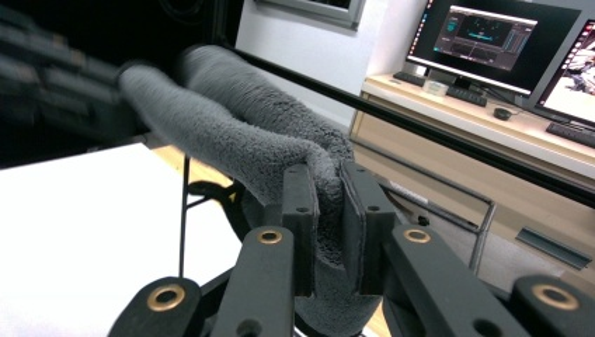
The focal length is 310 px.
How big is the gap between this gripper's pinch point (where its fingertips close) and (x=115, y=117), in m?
0.12

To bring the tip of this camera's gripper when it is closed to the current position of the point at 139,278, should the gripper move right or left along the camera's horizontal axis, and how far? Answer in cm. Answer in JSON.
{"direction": "left", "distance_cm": 21.5}

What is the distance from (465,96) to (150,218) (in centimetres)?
140.1

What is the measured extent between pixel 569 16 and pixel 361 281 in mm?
1699

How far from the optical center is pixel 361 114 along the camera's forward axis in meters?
1.46

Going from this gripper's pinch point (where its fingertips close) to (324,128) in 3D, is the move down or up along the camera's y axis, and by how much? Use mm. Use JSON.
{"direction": "up", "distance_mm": 23}

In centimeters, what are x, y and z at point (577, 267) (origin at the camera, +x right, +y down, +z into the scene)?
(101.4, 35.9, 109.7)

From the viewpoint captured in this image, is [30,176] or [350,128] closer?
[30,176]

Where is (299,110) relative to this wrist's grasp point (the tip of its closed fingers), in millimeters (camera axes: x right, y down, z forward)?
(-8, -33, 28)

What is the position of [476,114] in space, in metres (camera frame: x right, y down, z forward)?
(0.707, -0.212, 1.194)

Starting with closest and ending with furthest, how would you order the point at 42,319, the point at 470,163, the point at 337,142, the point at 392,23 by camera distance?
the point at 337,142
the point at 42,319
the point at 470,163
the point at 392,23

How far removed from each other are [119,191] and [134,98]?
17.61 inches

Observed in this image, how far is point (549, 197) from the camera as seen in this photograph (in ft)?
3.60

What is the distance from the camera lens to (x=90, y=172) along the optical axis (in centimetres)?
57.1

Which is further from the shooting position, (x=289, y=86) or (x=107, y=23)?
(x=289, y=86)

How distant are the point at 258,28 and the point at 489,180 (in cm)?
135.8

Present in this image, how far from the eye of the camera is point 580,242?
107.3cm

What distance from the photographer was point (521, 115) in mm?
1329

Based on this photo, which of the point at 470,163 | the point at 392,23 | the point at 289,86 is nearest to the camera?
the point at 470,163

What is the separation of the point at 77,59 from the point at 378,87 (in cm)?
129.5

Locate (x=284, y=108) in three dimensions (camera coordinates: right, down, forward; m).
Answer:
(-0.006, -0.028, 0.142)

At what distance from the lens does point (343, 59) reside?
4.653 ft

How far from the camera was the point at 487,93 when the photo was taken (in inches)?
62.05

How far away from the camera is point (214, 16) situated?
1.44 meters

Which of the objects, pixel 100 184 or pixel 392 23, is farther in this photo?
pixel 392 23

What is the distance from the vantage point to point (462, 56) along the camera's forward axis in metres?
1.49

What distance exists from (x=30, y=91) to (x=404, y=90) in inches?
52.23
